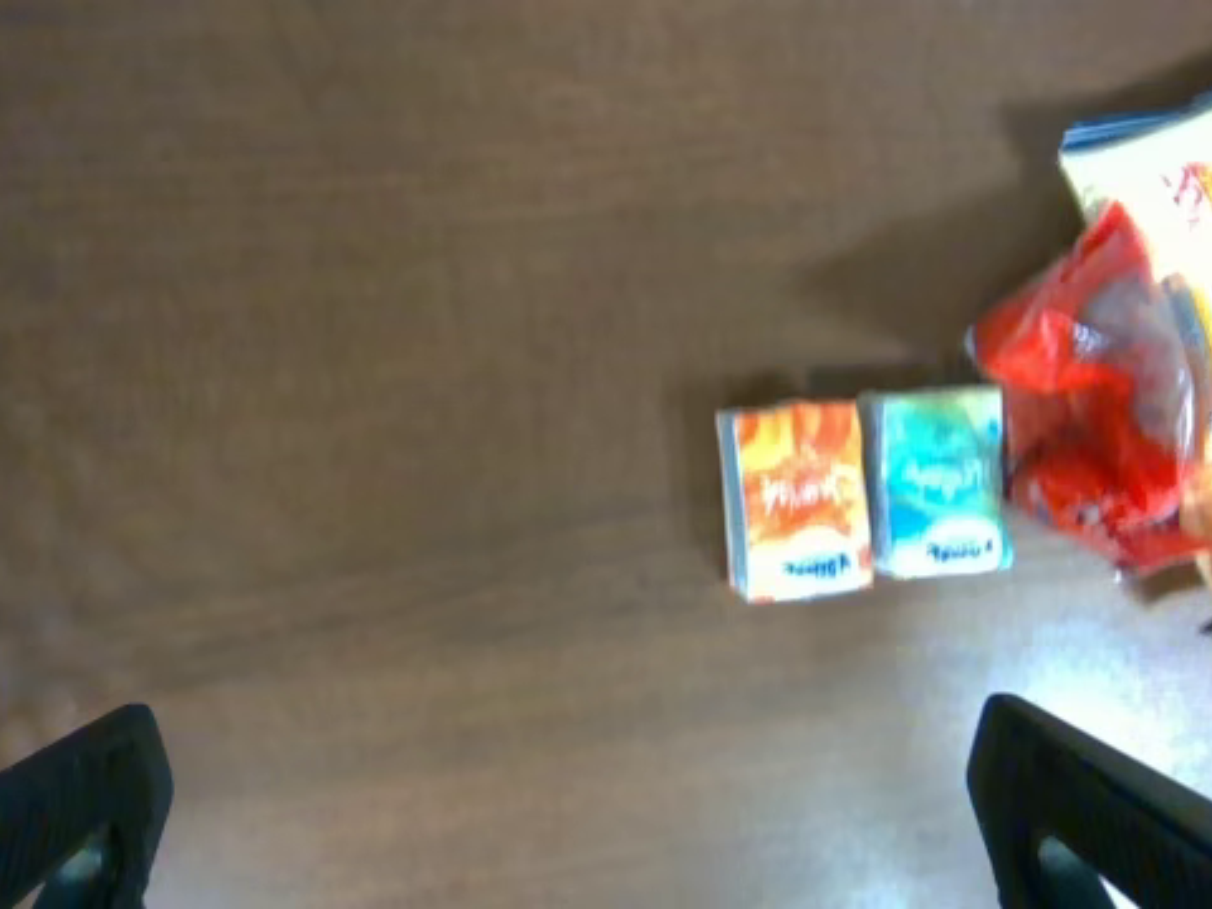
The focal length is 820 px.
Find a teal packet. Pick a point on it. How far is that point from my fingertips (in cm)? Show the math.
Where the fingertips would meet: at (568, 747), depth ≈ 9.5 cm
Teal packet: at (935, 478), depth ≈ 32.7 cm
Ahead = object depth − fingertip depth = 32.7 − 9.5 = 23.2 cm
Right of the fingertips ≈ 14.4 cm
Down from the fingertips ≈ -2.5 cm
Distance = √(ahead² + right² + down²) = √(23.2² + 14.4² + (-2.5)²) = 27.4 cm
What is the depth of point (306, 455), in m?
0.332
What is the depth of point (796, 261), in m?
0.350
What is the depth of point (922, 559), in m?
0.329
